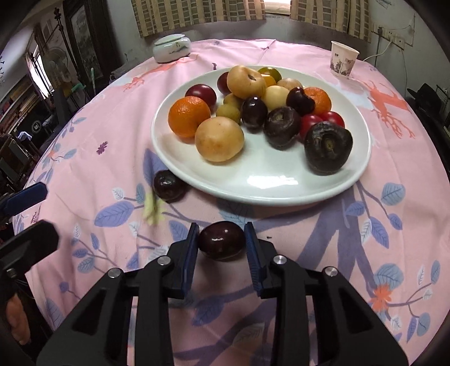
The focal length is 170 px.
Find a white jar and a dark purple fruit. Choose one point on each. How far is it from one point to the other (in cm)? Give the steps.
White jar: at (172, 47), depth ≈ 40.5 cm
Dark purple fruit: at (221, 240), depth ≈ 10.8 cm
Offset across the image ≈ 49.4 cm
Depth offset = 40.5 - 10.8 = 29.7 cm
Straight-line distance = √(offset across the image² + depth offset²) = √(49.4² + 29.7²) = 57.6 cm
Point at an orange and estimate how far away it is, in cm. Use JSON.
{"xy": [188, 112], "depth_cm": 15.9}
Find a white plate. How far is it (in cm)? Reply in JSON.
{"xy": [267, 176], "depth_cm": 15.1}
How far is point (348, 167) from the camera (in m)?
0.129
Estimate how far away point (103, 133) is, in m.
0.249
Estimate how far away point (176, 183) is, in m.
0.145
